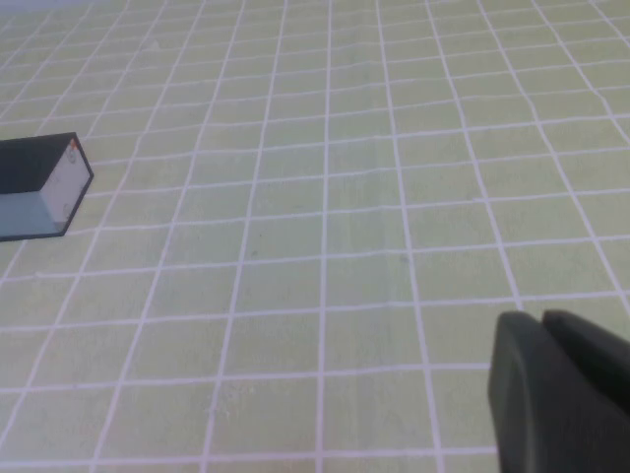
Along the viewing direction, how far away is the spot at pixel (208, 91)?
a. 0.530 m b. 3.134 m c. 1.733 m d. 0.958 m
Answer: a
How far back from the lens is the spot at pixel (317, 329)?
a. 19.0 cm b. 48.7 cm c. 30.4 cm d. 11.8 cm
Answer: c
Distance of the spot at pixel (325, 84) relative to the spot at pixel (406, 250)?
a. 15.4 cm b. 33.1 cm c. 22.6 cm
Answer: c
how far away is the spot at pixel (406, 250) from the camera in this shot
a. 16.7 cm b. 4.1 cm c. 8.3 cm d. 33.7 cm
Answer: d
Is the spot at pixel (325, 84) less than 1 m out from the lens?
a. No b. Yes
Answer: b
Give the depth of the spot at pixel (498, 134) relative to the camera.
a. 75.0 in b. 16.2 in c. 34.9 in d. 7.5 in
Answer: b
